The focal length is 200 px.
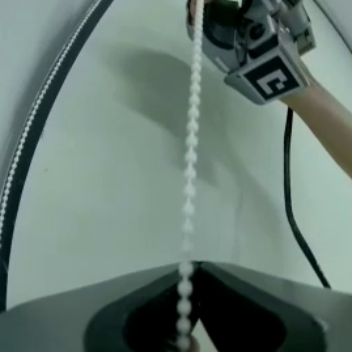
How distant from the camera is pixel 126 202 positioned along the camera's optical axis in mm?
186

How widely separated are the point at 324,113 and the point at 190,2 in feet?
0.65

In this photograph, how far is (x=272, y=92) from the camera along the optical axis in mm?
179

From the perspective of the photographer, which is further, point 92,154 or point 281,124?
point 281,124

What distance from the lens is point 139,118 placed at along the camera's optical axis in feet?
0.66

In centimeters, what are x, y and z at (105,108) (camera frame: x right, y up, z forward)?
(-7.1, 6.7, 18.7)

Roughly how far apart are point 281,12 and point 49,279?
33.7 cm

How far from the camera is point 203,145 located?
9.15 inches

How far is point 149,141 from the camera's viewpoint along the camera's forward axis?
0.20 m

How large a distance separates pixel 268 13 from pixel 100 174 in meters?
0.23

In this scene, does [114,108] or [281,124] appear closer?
[114,108]

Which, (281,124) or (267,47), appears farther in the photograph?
(281,124)

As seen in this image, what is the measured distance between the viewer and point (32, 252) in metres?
0.14

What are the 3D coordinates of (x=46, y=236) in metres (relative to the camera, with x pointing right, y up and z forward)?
(-0.110, -0.051, 0.151)

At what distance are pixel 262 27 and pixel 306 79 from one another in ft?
0.21

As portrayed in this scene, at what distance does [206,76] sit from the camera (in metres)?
0.25

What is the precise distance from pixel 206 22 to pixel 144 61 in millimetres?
84

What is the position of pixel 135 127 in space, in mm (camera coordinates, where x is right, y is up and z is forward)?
(-42, 50, 200)

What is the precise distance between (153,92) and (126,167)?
9.1cm

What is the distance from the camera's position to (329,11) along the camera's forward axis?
728 mm

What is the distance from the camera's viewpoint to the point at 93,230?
6.66 inches
